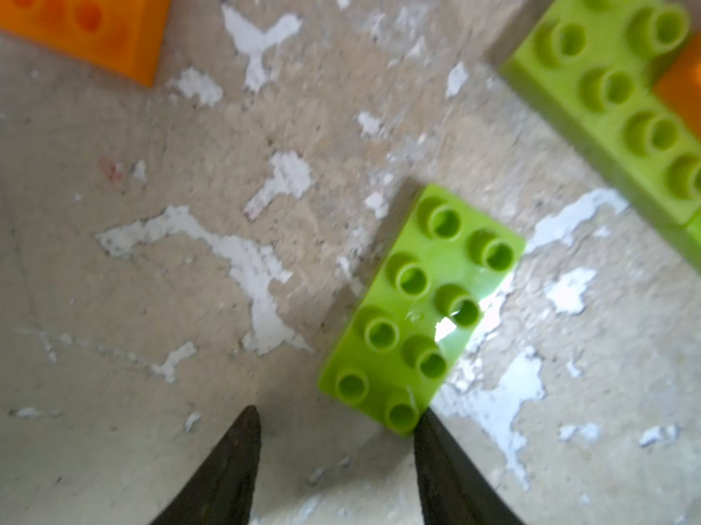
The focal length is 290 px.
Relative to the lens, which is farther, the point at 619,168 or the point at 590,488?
the point at 590,488

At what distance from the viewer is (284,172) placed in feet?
0.284

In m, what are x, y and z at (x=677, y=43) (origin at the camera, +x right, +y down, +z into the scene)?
(0.078, -0.049, 0.073)

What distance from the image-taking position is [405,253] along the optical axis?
0.081m

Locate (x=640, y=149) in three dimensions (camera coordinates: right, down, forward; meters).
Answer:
(0.074, -0.027, 0.078)

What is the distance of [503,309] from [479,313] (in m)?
0.020

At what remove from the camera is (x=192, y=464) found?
0.099 m

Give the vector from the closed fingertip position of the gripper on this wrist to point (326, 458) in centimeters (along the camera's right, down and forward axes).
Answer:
(-0.4, 1.3, 0.5)

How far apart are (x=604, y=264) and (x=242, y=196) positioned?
0.369 feet

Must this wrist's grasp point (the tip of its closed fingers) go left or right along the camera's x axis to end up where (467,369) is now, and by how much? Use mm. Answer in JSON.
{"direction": "right", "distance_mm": 42}

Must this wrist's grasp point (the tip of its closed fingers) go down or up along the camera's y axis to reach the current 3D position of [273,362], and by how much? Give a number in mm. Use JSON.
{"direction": "up", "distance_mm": 19}

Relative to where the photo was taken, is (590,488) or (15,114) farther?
(590,488)

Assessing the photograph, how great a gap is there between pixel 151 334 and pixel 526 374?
0.399 ft

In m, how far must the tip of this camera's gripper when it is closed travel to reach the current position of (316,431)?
0.009

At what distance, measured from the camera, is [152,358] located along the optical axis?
9.4 centimetres

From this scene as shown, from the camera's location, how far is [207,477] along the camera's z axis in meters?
0.066

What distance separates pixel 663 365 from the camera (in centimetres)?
9.9

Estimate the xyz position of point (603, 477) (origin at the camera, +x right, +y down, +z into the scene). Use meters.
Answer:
(0.085, 0.068, 0.105)

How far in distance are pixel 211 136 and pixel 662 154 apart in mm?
120

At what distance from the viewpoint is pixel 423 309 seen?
0.083 meters

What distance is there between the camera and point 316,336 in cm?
9.4

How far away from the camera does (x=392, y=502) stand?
0.104 metres

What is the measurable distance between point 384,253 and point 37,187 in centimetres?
10.7

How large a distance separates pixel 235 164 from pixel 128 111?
0.034 m
